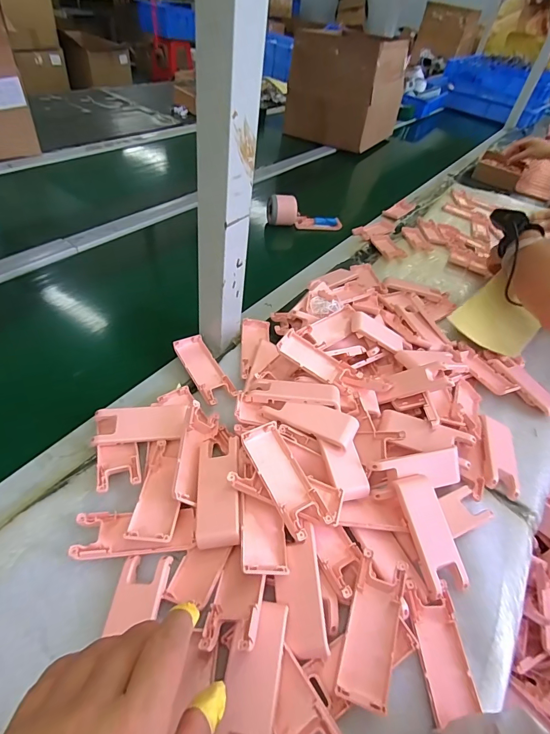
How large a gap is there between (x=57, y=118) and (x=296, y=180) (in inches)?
29.29

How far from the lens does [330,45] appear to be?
42.93 inches

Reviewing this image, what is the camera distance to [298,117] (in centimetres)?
124.2

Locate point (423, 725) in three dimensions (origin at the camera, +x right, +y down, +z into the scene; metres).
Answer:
(0.111, 0.267, 0.291)

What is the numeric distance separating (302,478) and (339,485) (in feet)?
0.157

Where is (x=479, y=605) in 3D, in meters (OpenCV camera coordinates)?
(0.180, 0.209, 0.342)

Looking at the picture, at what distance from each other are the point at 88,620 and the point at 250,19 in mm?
475

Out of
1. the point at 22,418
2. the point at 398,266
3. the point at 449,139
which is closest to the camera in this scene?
the point at 398,266

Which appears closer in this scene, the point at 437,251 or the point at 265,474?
the point at 265,474

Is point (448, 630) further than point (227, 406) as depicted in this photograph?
No

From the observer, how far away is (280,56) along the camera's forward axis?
5.336 ft

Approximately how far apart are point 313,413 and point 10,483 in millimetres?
300

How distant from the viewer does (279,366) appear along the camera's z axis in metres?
0.496

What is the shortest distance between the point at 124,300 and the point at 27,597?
1.400 m

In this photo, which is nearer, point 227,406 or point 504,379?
point 227,406

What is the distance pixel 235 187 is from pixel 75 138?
1.107 meters

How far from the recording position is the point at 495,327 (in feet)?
1.923

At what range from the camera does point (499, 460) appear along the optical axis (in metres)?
0.438

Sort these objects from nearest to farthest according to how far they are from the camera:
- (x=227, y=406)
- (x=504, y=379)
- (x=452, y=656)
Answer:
1. (x=452, y=656)
2. (x=227, y=406)
3. (x=504, y=379)

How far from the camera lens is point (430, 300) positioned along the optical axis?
663 mm

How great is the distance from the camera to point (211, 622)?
288mm

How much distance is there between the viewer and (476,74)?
2210 millimetres

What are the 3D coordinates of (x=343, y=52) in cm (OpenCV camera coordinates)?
(19.1, -87.1, 108.0)
